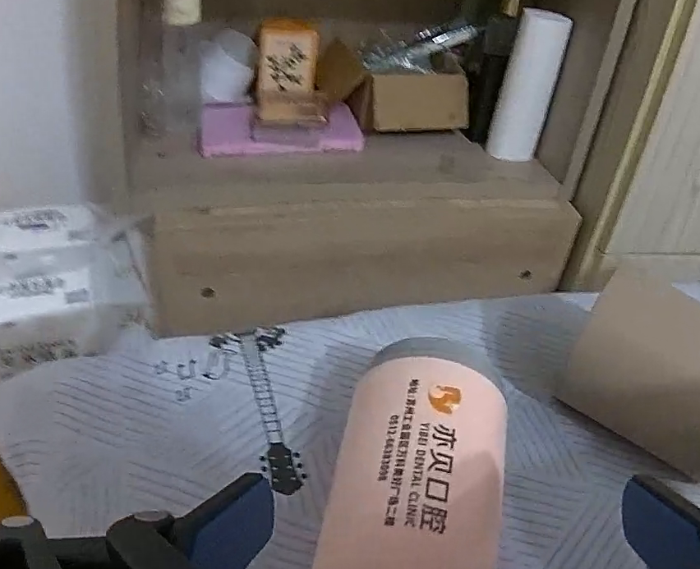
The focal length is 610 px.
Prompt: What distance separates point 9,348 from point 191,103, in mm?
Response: 351 millimeters

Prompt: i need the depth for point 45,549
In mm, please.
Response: 80 millimeters

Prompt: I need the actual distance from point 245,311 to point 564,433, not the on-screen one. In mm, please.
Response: 418 millimeters

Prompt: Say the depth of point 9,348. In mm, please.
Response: 647 millimeters

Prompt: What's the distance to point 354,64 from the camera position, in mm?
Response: 680 millimeters

